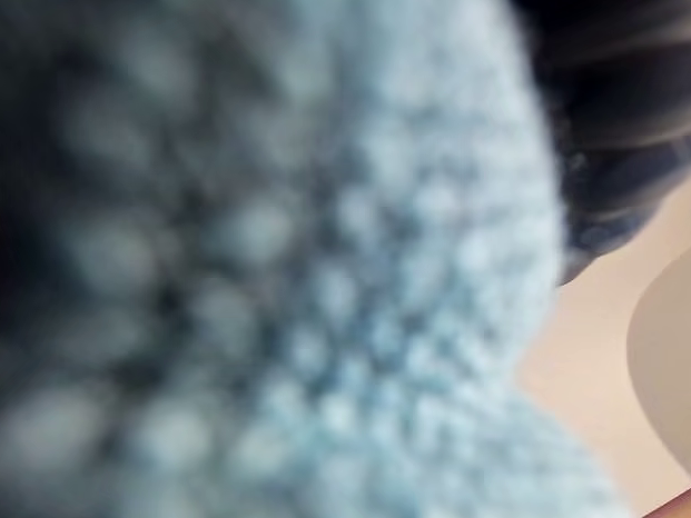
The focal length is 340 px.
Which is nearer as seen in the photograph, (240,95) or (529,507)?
(240,95)

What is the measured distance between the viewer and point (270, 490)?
0.186 ft

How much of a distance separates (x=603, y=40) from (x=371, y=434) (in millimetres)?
66

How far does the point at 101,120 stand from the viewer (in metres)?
0.05

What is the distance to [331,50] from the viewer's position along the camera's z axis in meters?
0.04

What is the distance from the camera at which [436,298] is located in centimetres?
5.5

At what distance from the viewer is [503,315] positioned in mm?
61

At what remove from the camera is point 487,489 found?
0.07m

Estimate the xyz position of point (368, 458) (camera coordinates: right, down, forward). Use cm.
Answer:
(0.5, 4.2, 7.0)

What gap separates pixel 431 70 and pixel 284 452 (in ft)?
0.22

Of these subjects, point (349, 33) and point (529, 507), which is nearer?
point (349, 33)

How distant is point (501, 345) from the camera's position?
0.199 feet

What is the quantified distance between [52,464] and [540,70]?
86 mm

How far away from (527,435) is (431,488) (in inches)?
1.06

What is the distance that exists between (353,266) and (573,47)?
0.142 ft

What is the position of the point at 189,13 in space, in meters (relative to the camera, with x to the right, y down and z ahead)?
(-0.018, -0.029, 0.040)

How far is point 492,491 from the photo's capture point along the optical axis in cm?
7.3

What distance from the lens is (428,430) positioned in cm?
5.6

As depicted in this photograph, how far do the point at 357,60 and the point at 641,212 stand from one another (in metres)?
0.06

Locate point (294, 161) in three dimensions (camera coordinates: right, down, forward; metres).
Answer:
(-0.007, -0.013, 0.046)

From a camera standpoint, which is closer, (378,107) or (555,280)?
(378,107)
